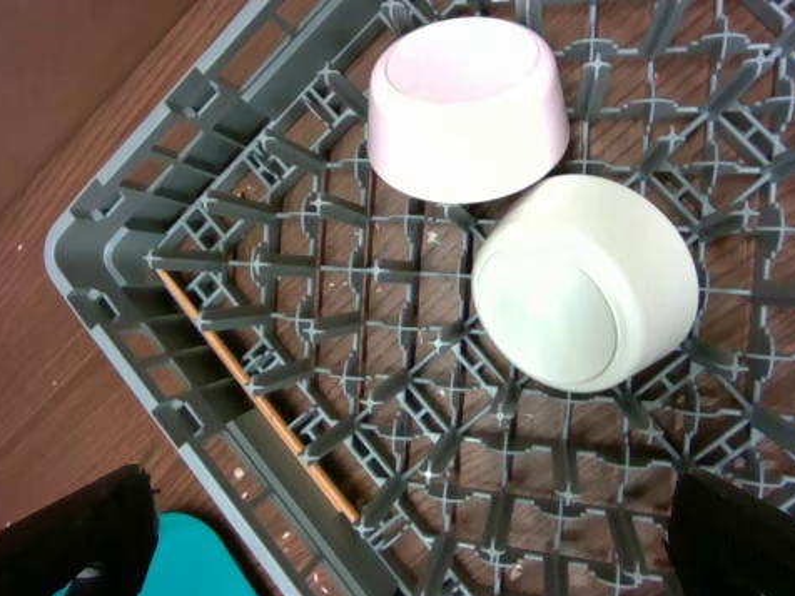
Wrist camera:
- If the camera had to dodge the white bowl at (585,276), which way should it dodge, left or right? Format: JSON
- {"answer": "left"}
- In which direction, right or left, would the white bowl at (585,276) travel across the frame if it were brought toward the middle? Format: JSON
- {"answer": "left"}
